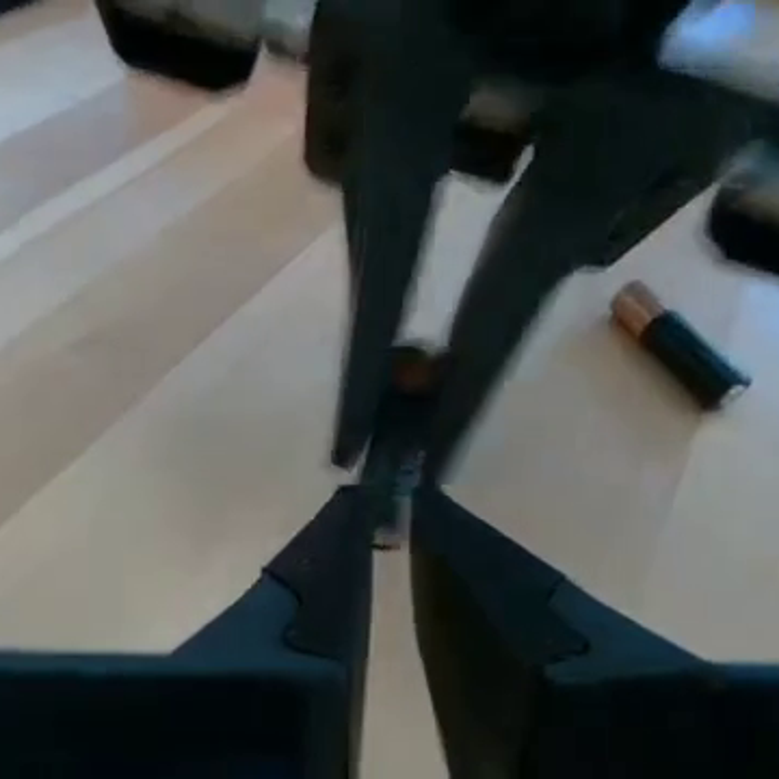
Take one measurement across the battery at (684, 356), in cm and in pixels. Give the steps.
Physical span ~ 4.9 cm
Edge pixels: (615, 295), (732, 398)
Span in the image = sqrt((732 - 615)**2 + (398 - 295)**2) = 156 px
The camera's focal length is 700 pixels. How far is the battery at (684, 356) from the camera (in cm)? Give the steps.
Distance from the camera = focal length * physical span / span in the image = 700 * 4.9 / 156 = 22.0 cm
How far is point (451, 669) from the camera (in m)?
0.076
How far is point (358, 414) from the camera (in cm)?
13.1
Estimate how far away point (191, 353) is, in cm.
22.1
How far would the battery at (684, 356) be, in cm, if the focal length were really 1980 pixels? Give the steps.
Distance from the camera = focal length * physical span / span in the image = 1980 * 4.9 / 156 = 62.2 cm
